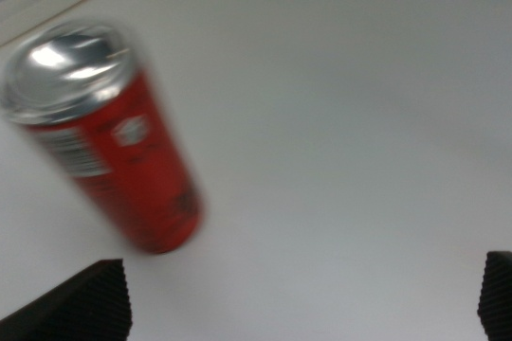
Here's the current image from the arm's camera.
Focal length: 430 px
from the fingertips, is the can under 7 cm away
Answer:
no
